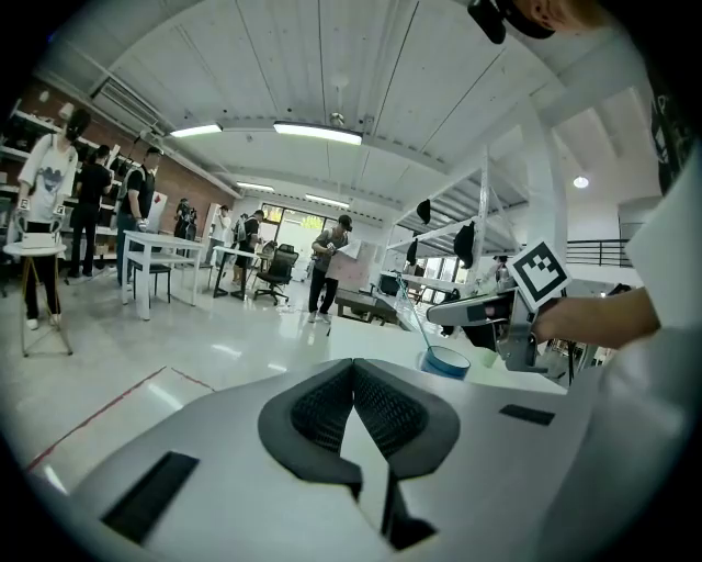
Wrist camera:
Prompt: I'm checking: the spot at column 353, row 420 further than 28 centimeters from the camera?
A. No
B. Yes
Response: A. No

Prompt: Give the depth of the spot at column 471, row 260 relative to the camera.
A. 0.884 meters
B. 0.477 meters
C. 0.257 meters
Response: A. 0.884 meters

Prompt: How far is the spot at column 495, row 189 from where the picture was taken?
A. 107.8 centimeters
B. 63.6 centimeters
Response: A. 107.8 centimeters

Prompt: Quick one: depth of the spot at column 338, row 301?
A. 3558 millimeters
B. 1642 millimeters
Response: B. 1642 millimeters

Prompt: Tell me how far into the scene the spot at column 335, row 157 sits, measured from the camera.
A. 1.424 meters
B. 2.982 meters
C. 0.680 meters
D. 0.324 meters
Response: B. 2.982 meters

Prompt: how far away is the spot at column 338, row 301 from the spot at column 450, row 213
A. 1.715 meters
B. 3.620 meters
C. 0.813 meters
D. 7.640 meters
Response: A. 1.715 meters

